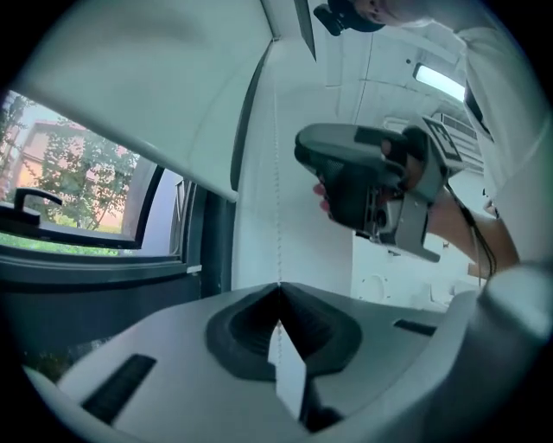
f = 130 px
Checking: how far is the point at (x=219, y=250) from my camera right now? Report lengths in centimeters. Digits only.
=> 22.9
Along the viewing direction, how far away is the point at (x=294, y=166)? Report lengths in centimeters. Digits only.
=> 26.1
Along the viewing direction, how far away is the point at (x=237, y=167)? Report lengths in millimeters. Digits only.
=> 276
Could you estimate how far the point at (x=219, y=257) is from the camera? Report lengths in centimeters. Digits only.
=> 22.6
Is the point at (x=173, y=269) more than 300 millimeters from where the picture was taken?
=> no
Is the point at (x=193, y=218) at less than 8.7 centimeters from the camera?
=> no
